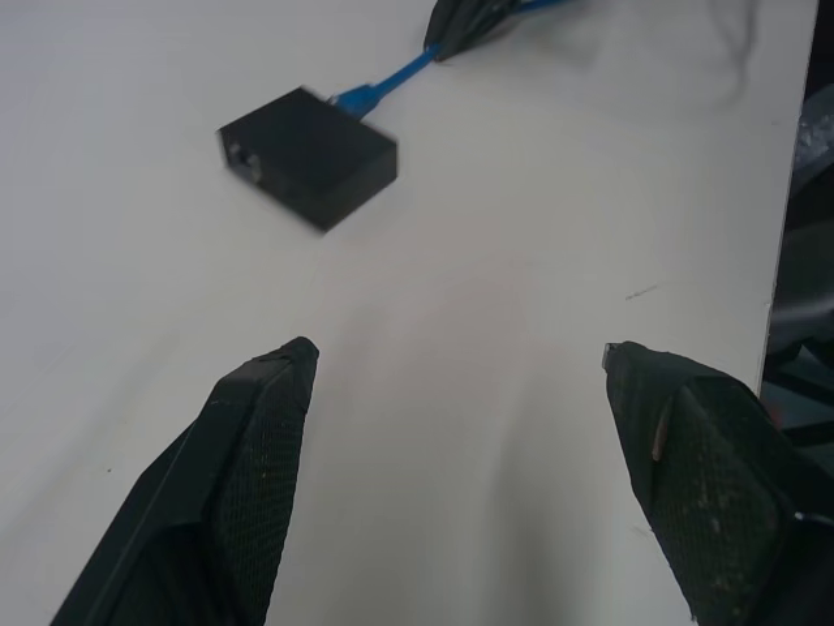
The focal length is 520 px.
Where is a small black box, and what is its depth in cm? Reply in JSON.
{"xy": [291, 155], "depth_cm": 22.6}
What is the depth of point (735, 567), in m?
0.061
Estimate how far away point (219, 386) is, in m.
0.076
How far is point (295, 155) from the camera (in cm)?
22.6
